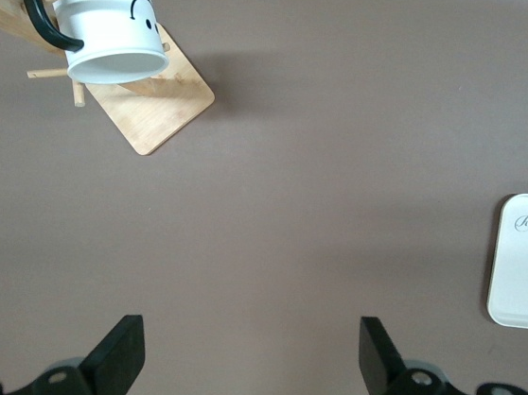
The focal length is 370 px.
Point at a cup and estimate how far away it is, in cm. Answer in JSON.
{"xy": [108, 37], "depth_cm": 30.8}
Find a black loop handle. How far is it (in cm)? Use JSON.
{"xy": [51, 35], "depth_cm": 29.0}
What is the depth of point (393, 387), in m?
0.104
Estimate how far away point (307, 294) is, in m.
0.622
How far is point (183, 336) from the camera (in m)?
0.639
